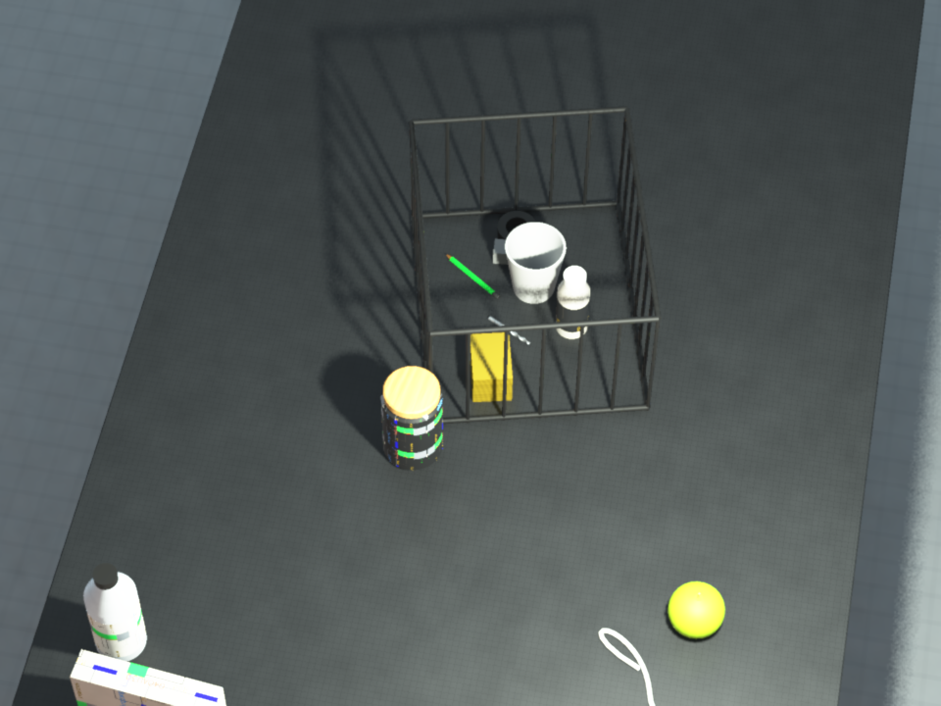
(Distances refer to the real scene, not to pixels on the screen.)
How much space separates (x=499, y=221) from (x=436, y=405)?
0.401 meters

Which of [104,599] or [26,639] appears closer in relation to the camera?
[104,599]

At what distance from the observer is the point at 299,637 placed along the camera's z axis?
3147mm

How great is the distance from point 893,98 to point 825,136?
127 millimetres

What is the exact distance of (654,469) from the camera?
3.288 m

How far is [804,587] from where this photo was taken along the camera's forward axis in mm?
3191

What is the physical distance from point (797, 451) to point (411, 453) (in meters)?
0.515

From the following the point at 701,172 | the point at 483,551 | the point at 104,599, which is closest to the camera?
the point at 104,599

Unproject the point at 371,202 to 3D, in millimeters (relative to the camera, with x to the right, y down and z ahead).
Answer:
(-141, -213, 3530)

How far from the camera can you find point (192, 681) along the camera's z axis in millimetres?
3010

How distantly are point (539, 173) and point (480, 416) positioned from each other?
0.426 m

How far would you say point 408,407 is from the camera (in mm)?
3172

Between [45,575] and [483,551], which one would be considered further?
[45,575]

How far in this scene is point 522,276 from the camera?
11.057 ft

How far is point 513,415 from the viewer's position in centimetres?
332.2

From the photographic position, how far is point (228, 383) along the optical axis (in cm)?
335.9

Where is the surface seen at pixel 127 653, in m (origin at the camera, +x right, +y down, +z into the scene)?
(-0.429, 0.376, 3.112)
